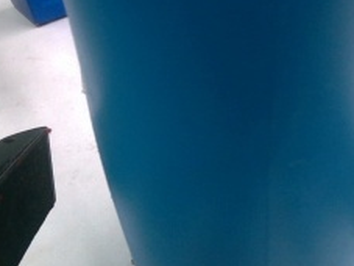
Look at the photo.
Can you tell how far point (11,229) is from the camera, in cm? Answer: I'd say 7.4 cm.
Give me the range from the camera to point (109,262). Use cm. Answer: The camera is 17.2 cm from point (109,262).
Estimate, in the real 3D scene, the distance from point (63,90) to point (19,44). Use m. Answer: Looks like 0.132 m.
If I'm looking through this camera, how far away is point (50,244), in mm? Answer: The depth is 184 mm.
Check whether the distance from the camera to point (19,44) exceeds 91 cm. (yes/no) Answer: no
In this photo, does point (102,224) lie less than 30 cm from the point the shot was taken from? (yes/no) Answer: yes
